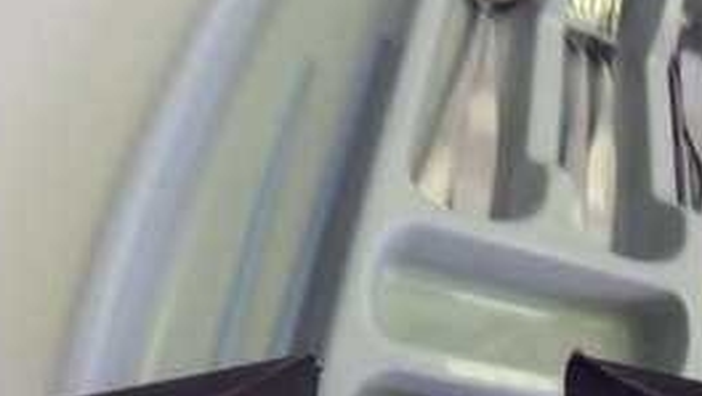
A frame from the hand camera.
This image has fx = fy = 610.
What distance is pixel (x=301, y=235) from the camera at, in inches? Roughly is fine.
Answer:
approx. 10 in
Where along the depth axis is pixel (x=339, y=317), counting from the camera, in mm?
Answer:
approx. 191 mm
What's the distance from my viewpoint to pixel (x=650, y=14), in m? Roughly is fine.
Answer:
approx. 0.30 m
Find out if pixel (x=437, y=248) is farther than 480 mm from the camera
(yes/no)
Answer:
no
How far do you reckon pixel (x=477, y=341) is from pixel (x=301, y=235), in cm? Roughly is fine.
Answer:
approx. 8 cm
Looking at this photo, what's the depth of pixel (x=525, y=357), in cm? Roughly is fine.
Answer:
approx. 22 cm
